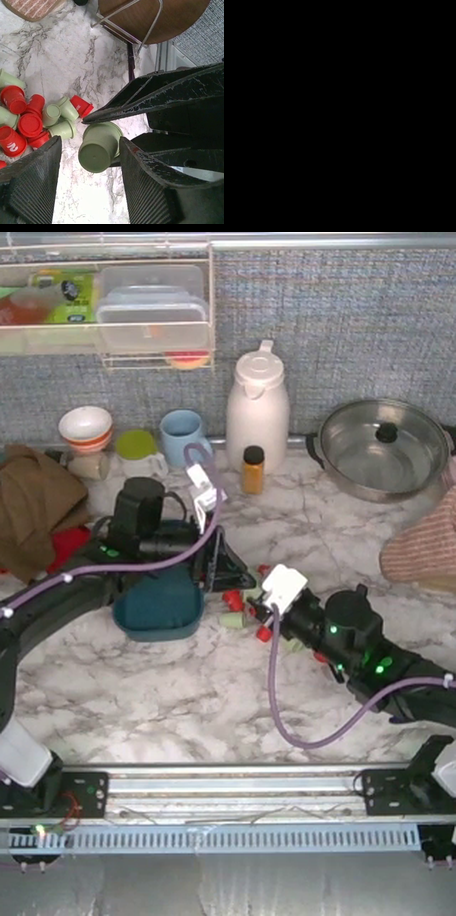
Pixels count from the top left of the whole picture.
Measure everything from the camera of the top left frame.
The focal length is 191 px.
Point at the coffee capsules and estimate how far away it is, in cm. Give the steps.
Position in the image: (29, 124)
Opposite edges: (28, 112), (31, 137)
Apparent size = sqrt((31 - 28)^2 + (137 - 112)^2) = 25 px
Real size ≈ 3.7 cm
Distance from the camera = focal length * real size / apparent size = 191 * 3.7 / 25 = 28.3 cm
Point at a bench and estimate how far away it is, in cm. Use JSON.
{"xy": [10, 54], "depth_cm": 34.6}
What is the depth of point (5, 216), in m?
0.059
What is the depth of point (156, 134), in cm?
19.2
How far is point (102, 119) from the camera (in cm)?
16.0
